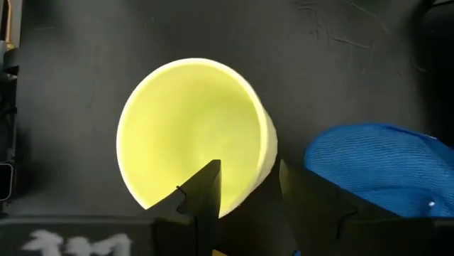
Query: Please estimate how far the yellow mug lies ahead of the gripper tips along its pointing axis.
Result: About 65 millimeters.
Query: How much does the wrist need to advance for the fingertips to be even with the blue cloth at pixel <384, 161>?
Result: About 42 millimeters.
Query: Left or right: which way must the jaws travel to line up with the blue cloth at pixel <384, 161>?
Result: Right.
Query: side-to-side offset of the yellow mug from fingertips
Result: 35 millimeters to the left.
